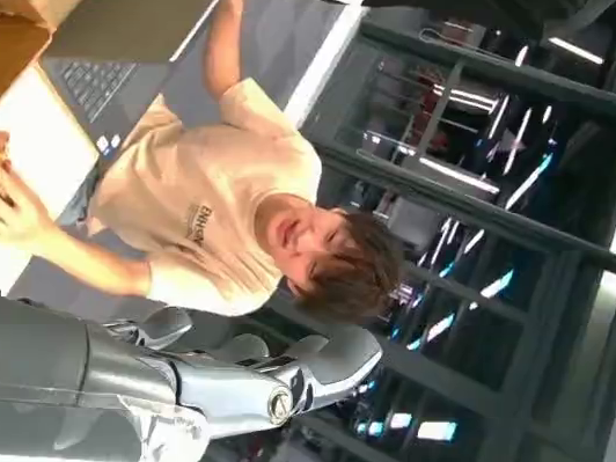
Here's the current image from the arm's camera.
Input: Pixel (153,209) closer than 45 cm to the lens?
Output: No
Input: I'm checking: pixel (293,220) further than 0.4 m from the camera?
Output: Yes
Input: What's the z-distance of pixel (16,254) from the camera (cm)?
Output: Approx. 68.0 cm
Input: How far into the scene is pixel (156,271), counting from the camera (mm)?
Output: Approx. 908 mm
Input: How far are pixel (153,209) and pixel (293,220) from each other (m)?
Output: Approx. 0.344 m
